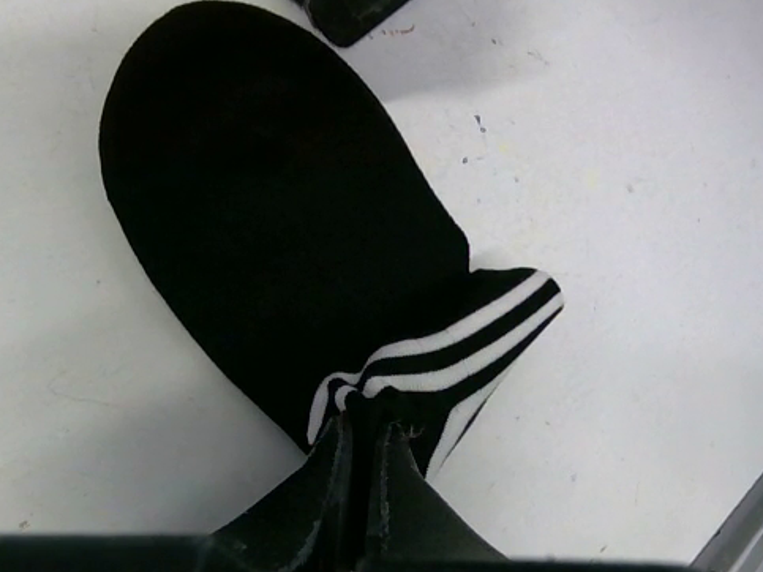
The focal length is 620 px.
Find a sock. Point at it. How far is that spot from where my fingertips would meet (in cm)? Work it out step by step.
Where the fingertips would meet: at (371, 434), depth ~ 14.9 cm
Sock: at (283, 222), depth ~ 15.6 cm
Forward = object depth - fingertip depth = 15.6 - 14.9 = 0.7 cm
Right of the fingertips ~ -2.2 cm
Down from the fingertips ~ -5.3 cm
Straight-line distance = sqrt(forward**2 + right**2 + down**2) = sqrt(0.7**2 + (-2.2)**2 + (-5.3)**2) = 5.8 cm
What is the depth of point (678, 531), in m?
0.233
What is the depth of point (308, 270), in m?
0.158
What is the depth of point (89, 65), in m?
0.142
